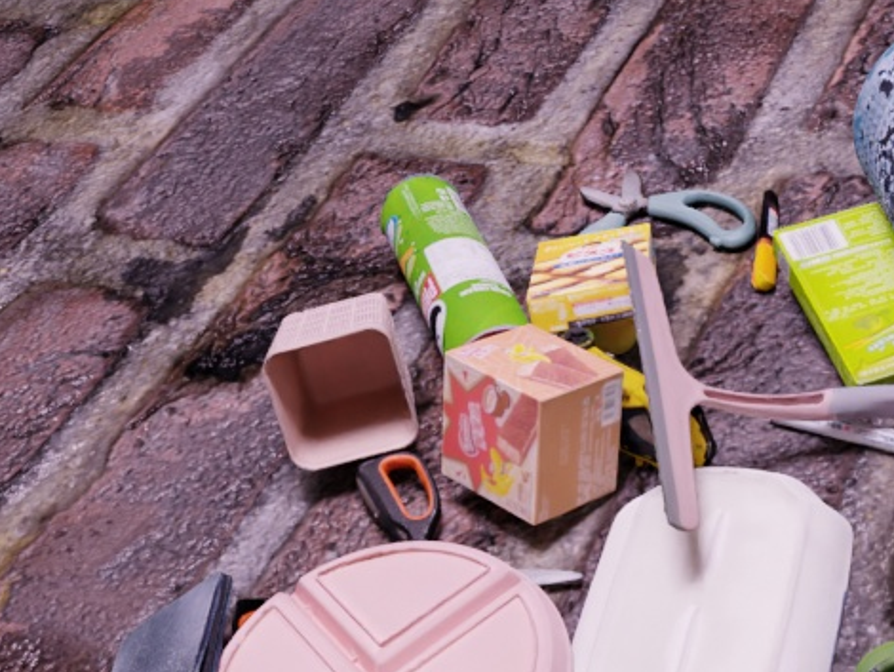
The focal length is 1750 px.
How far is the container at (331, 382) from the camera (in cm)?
122.9
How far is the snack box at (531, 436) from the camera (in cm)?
115.2
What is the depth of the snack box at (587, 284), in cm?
126.9
